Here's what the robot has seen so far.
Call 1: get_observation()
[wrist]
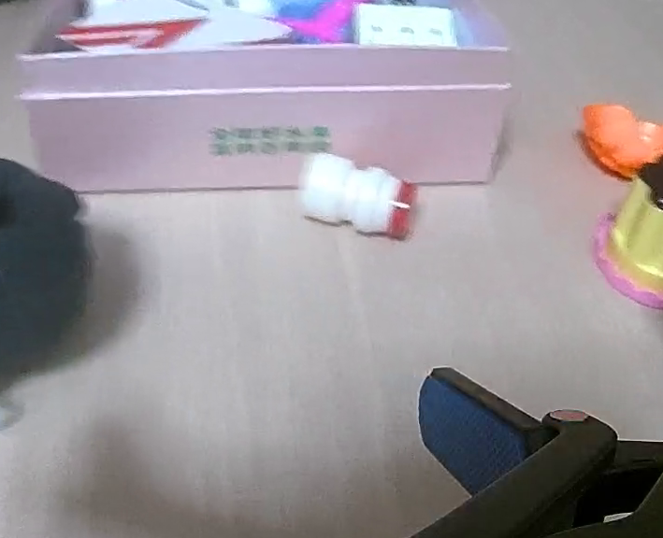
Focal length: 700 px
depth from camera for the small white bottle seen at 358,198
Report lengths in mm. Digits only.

273

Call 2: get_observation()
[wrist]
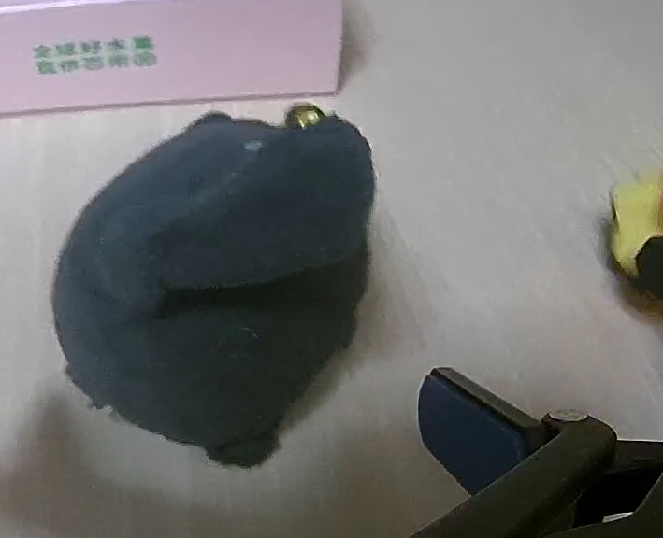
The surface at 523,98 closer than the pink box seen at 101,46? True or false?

False.

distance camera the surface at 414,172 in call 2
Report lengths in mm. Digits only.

261

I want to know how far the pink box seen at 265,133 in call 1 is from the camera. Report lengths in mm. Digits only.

277

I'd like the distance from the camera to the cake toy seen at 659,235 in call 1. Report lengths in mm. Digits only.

252

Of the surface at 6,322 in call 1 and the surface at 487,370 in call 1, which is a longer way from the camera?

surface at 487,370 in call 1

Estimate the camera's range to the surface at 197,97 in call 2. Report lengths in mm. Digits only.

278

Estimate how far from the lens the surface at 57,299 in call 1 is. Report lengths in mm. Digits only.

200

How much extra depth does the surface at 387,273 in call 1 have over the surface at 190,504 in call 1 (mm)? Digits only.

72

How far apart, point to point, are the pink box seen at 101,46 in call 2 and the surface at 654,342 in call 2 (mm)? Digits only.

228

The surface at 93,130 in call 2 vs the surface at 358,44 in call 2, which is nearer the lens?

surface at 93,130 in call 2

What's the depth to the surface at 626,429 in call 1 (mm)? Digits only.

226

